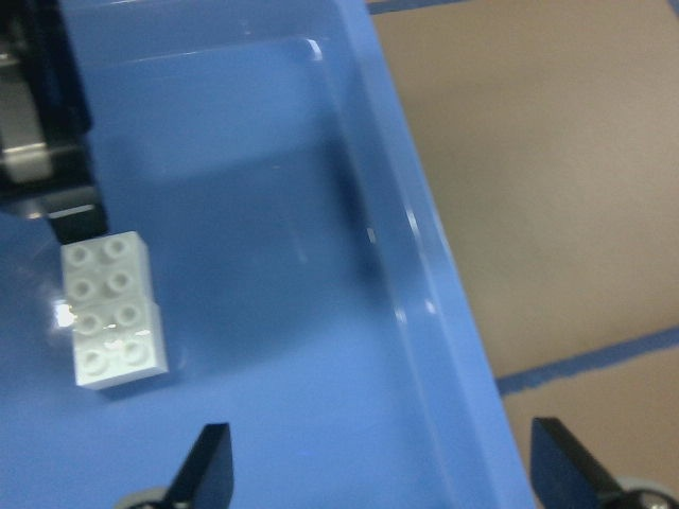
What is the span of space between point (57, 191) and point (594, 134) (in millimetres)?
279

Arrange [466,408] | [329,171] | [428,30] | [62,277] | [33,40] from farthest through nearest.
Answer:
[428,30]
[329,171]
[62,277]
[466,408]
[33,40]

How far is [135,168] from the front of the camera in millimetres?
257

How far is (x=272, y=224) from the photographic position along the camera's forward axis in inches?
9.93

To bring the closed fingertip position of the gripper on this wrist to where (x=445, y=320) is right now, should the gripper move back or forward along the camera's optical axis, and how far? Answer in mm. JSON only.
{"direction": "forward", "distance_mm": 52}

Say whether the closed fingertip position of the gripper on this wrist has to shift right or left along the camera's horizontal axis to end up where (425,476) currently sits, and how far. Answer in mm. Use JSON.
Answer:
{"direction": "right", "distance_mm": 25}

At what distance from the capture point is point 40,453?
207mm

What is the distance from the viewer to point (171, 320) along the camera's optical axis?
0.23m

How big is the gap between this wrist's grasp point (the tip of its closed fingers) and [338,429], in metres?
0.07

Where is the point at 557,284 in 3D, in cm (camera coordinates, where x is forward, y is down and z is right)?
(25.4, 1.6, 11.1)

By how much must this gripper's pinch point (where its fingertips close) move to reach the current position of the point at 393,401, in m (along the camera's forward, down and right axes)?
(0.067, 0.010, 0.012)

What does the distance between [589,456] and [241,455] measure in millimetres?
145

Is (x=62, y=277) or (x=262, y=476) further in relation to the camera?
(x=62, y=277)

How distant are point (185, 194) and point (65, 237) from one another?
60mm

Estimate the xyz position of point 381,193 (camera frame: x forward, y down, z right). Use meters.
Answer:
(0.246, -0.030, 0.020)

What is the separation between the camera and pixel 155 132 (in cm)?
26.5

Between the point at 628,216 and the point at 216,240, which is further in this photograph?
the point at 628,216

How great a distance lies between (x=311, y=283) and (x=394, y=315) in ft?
0.14

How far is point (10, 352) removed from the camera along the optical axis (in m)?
0.22

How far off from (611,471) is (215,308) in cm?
19.8

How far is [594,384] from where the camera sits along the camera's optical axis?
0.24 meters

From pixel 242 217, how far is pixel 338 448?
120mm

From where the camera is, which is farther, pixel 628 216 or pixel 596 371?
pixel 628 216

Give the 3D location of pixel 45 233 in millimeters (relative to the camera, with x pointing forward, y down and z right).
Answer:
(241, -10, -145)

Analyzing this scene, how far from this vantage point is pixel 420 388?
0.23m

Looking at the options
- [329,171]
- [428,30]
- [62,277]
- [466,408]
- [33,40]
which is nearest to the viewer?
[33,40]

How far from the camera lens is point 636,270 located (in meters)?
0.26
